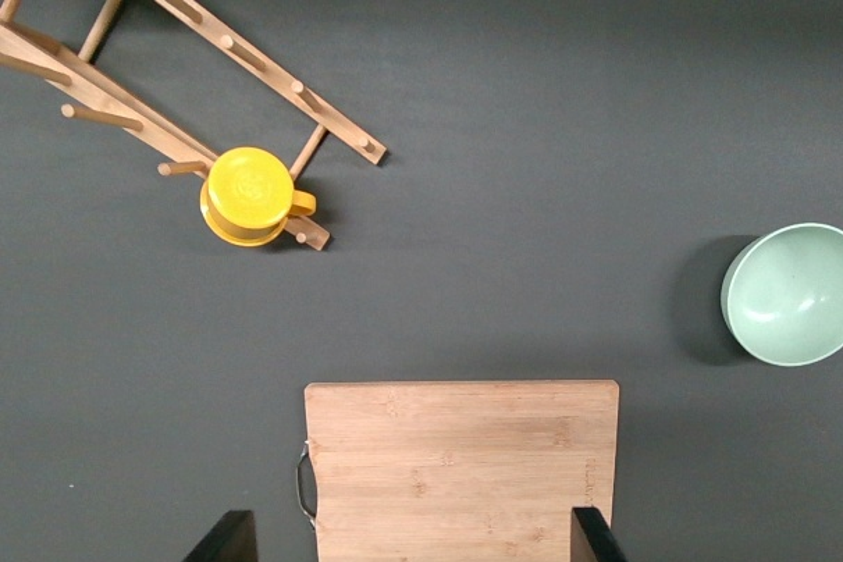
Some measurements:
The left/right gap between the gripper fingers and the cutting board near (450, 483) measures 10 mm right.
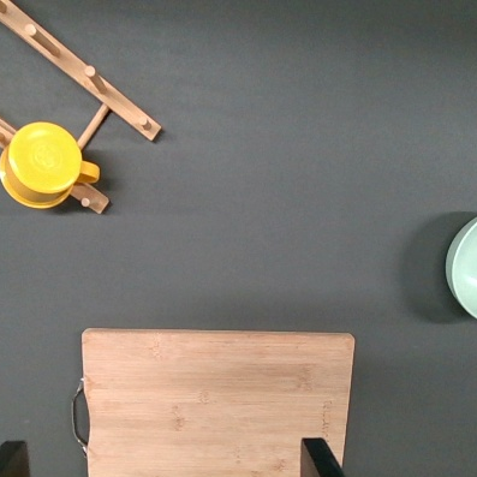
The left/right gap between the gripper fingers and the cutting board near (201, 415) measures 16 mm right.
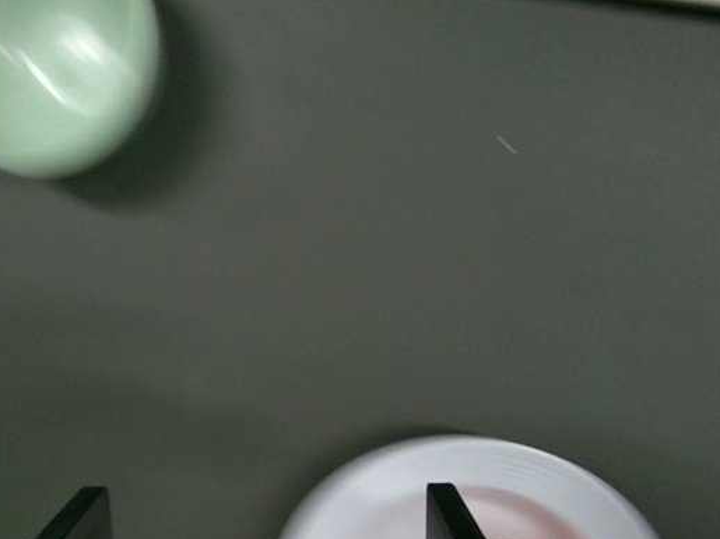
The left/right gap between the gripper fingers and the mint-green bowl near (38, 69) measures 150 mm left.
